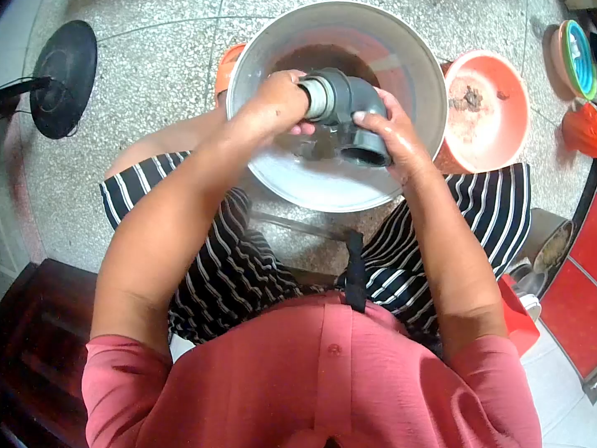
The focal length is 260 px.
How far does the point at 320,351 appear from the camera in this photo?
0.204 meters

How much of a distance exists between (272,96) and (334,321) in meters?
0.217

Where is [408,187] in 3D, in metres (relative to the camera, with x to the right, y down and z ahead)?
(0.136, -0.047, 0.296)

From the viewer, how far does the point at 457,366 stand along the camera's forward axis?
0.190 metres

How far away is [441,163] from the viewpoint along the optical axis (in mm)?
683

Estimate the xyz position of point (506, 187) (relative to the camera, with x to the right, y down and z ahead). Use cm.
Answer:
(29.9, -5.7, 27.8)

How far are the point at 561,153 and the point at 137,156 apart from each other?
1410 mm

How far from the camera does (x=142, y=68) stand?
50.3 centimetres

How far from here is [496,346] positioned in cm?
17.3

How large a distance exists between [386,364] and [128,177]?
29.2 centimetres

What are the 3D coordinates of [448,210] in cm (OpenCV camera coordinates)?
(17.4, -1.7, 26.2)

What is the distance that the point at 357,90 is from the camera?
0.274 metres

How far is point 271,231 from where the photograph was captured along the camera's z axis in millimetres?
758

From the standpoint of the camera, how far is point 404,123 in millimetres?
279

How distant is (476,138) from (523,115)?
0.191 metres

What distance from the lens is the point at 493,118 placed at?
1.952ft
